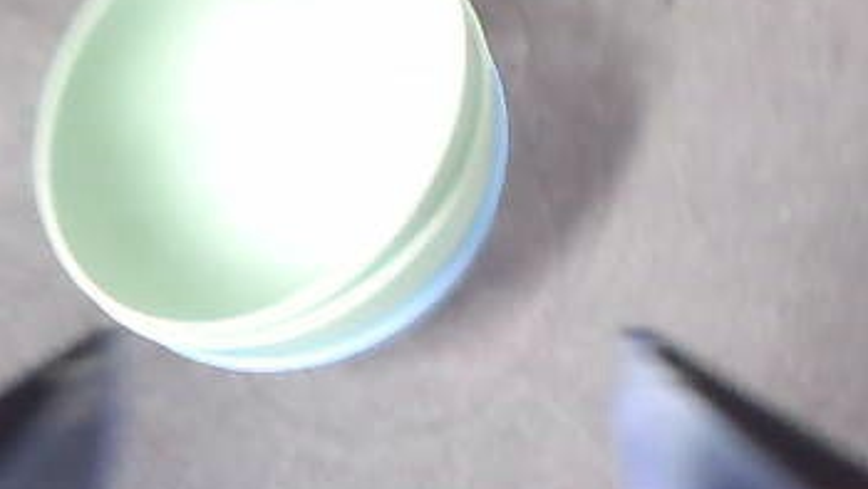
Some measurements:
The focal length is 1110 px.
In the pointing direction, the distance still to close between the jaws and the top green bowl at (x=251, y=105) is 0.197 m.
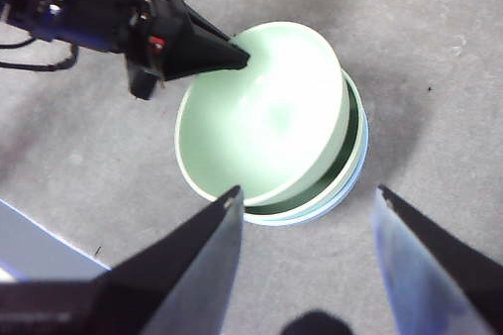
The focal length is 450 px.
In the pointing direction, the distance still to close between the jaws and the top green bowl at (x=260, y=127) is 0.216 m.
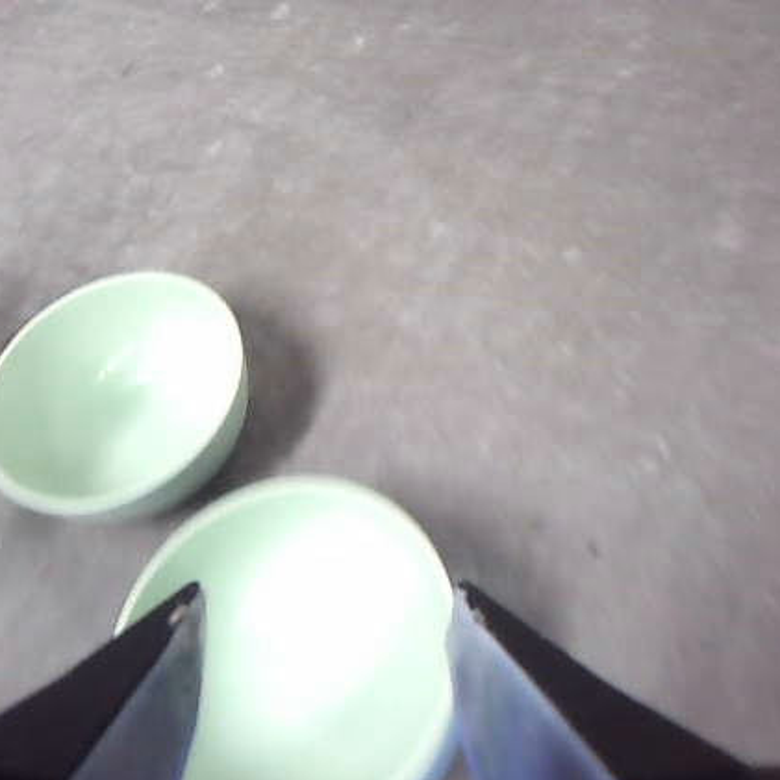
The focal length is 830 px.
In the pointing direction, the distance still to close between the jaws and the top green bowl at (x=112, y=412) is 0.313 m.
